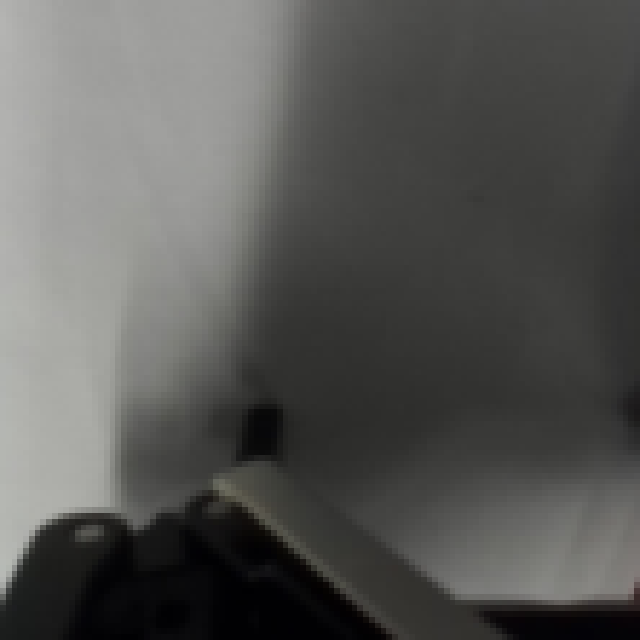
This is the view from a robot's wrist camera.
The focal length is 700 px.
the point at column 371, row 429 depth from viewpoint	150 millimetres
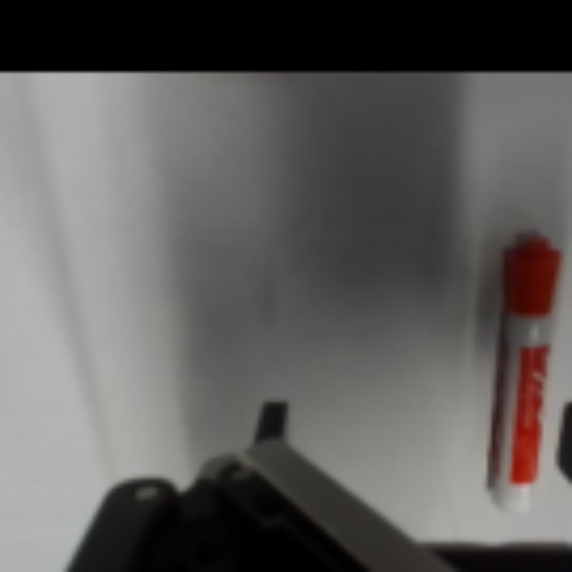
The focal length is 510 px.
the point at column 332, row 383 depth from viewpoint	220 millimetres
